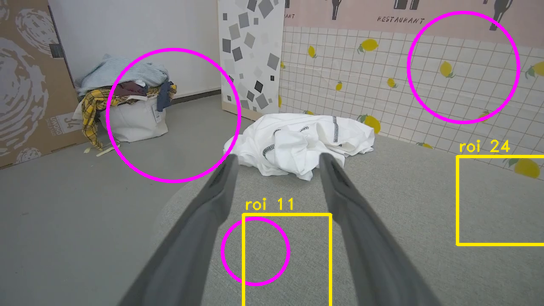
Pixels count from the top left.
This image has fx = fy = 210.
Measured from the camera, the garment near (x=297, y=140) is 13.8 inches away.
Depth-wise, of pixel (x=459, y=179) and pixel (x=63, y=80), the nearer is pixel (x=459, y=179).
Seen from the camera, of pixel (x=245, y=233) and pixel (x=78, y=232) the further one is pixel (x=78, y=232).
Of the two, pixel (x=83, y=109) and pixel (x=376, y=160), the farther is pixel (x=83, y=109).
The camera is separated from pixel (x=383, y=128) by 39.6 inches.
